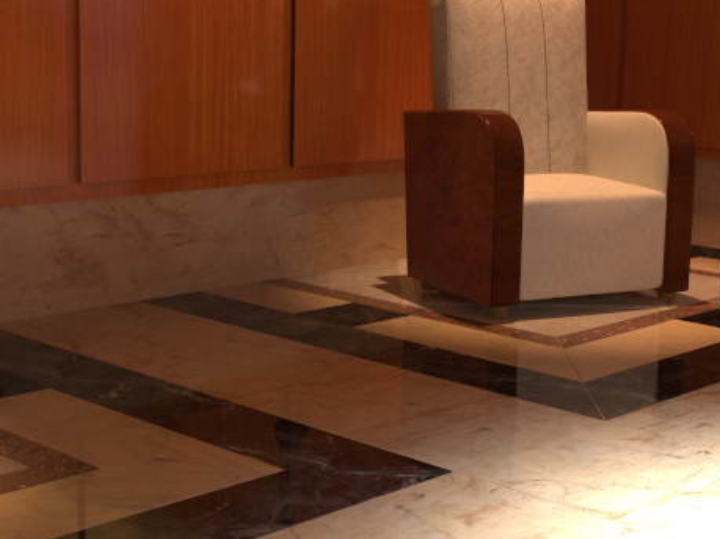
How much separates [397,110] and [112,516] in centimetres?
265

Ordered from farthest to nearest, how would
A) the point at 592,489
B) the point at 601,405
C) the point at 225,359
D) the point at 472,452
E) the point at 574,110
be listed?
1. the point at 574,110
2. the point at 225,359
3. the point at 601,405
4. the point at 472,452
5. the point at 592,489

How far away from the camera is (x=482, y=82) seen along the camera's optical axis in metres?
4.35

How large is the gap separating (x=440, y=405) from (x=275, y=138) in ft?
5.13

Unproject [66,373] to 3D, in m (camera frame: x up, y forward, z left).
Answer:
(-0.25, 3.37, 0.69)

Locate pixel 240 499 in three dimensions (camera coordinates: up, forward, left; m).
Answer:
(-0.41, 2.52, 0.21)

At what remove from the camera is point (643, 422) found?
302cm

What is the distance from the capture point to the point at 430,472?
8.78 ft

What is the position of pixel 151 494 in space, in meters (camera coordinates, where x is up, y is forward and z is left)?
(-0.40, 2.54, 0.37)

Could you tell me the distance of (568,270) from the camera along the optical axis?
4.08 m

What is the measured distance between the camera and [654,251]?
422 cm

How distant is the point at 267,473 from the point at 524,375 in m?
0.96

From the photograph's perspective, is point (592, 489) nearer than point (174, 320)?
Yes

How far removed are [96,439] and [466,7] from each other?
206 centimetres

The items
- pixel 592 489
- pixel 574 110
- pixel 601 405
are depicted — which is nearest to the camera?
pixel 592 489

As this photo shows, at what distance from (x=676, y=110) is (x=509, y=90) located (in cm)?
244

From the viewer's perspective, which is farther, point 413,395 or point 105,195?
point 105,195

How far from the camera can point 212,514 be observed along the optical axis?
2.44 metres

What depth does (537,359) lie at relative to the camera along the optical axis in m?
3.57

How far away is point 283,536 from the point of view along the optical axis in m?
2.34

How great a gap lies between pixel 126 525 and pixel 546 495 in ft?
2.47

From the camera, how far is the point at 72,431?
291 centimetres

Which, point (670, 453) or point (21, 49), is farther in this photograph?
point (21, 49)
